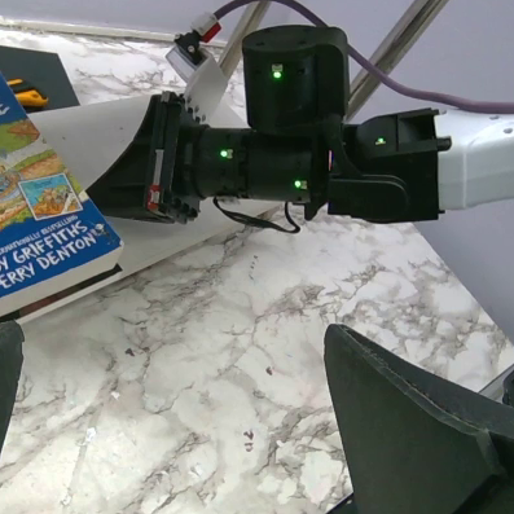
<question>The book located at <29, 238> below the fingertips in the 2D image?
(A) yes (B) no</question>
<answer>(B) no</answer>
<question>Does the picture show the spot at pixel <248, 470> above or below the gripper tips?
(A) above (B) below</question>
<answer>(B) below</answer>
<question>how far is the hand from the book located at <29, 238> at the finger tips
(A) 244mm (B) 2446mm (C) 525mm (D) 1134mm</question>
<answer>(A) 244mm</answer>
